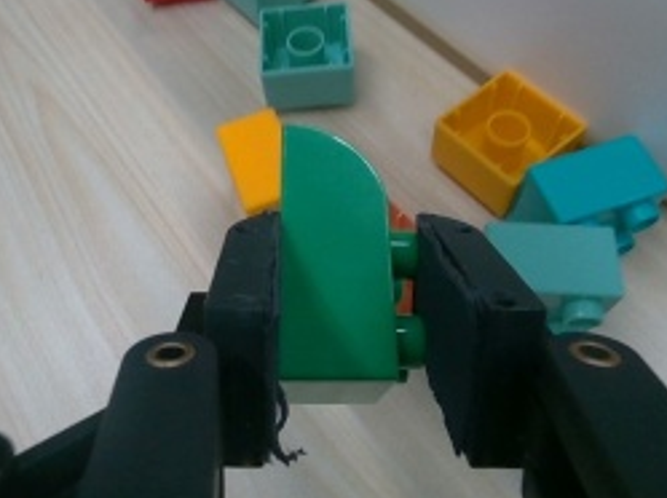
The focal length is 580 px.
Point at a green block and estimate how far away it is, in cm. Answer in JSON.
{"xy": [336, 293], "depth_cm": 9.7}
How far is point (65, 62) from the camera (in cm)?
23.9
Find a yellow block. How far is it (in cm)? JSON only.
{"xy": [250, 135], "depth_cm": 17.1}
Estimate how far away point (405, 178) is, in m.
0.194
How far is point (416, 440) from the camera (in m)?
0.154
